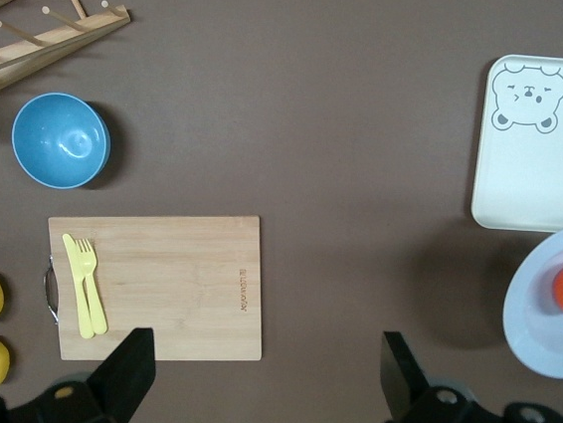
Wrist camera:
From the camera, how far is pixel (489, 9)? No need to be exact.
Answer:
Roughly 57 cm.
i need the depth for pixel (377, 209)
No need to be exact.
Answer:
Roughly 61 cm.
What distance is the plate @ (544, 314) from the camera at? No need to be exact.
Answer:
Roughly 57 cm.
Find the distance between pixel (83, 68) and the camera. No need to be exact.
Answer:
Roughly 59 cm.
Could you estimate how far pixel (293, 199) is from the camera? No need to be exact.
Answer:
Roughly 61 cm.
what is distance of pixel (393, 23) to the camera
No need to be exact.
Answer:
Roughly 57 cm.
